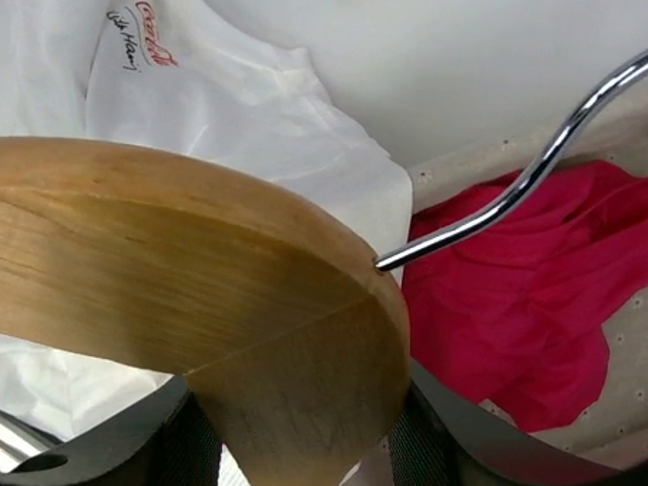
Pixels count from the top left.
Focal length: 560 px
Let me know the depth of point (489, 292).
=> It's roughly 39.0 centimetres from the lens.
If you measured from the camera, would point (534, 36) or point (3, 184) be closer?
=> Point (3, 184) is closer to the camera.
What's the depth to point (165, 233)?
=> Maybe 8.3 centimetres.
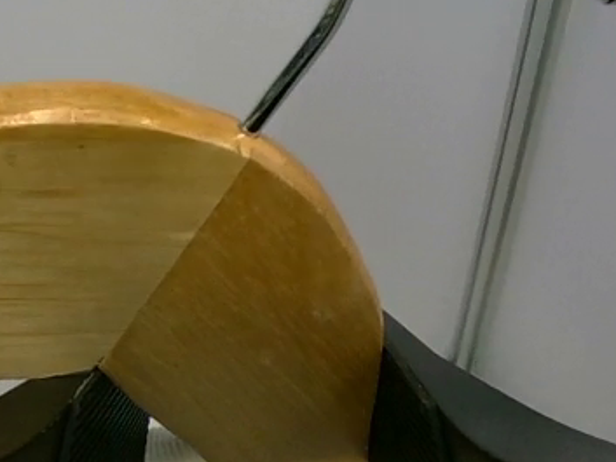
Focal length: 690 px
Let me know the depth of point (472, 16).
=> It's roughly 67.3 centimetres from the lens.
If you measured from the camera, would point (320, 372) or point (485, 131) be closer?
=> Point (320, 372) is closer to the camera.
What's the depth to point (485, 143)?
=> Maybe 76.6 centimetres.
